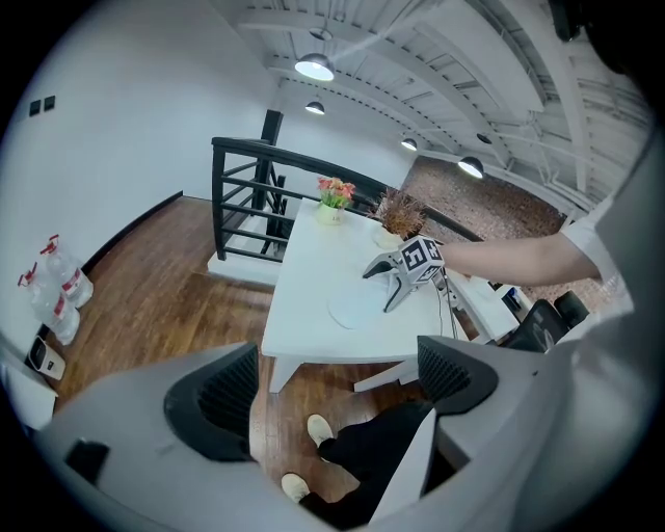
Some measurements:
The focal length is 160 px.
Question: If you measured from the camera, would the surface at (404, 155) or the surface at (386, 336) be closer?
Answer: That would be the surface at (386, 336).

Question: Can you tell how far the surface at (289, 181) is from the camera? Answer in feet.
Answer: About 14.1 feet from the camera.

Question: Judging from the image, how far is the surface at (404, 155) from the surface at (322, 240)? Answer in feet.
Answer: That's roughly 22.9 feet.

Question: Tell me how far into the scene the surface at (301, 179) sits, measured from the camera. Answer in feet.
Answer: The surface at (301, 179) sits about 14.4 feet away.

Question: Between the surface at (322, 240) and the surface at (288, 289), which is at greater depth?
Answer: The farther one is the surface at (322, 240).

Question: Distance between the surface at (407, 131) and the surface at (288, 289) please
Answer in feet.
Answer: approx 24.0 feet

